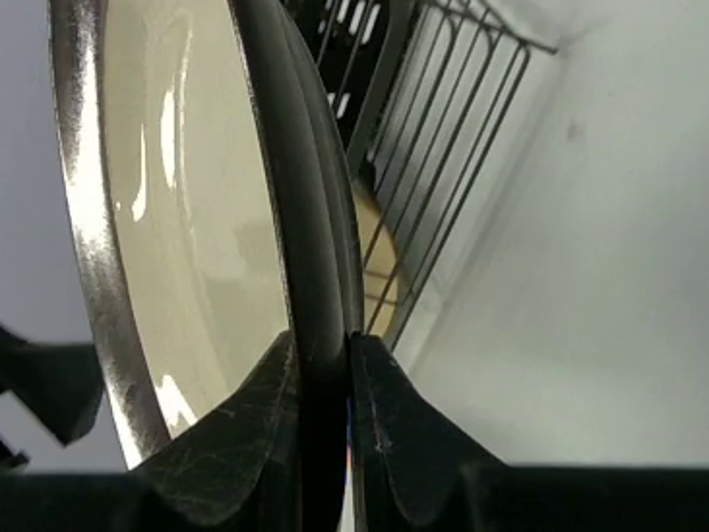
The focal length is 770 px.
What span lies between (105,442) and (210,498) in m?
0.824

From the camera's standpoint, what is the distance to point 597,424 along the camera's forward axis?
383 millimetres

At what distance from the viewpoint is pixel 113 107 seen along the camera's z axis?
0.251m

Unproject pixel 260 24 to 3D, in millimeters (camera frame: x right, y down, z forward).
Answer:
(-15, -38, 117)

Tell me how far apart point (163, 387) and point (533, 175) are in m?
0.286

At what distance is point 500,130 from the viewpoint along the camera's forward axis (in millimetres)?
502

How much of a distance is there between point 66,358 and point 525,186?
11.21 inches

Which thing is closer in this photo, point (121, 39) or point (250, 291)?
point (250, 291)

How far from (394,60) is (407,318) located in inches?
8.93

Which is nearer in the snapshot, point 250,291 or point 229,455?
point 229,455

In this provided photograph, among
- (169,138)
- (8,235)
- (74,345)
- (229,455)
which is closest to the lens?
(229,455)

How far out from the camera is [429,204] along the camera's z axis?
0.585m

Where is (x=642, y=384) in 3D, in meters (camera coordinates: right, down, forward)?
(0.132, 0.054, 0.357)

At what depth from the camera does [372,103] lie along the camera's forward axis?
0.667 meters

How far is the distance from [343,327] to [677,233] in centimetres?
26.8

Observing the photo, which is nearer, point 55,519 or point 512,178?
point 55,519

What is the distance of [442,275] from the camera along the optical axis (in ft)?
1.825

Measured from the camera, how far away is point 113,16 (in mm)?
232

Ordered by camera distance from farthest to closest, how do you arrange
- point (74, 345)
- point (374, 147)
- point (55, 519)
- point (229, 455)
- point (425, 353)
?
point (374, 147), point (425, 353), point (74, 345), point (229, 455), point (55, 519)

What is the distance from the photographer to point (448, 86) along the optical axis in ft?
1.876

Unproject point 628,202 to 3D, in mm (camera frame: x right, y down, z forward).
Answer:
(135, -32, 379)

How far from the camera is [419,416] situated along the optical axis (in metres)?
0.097
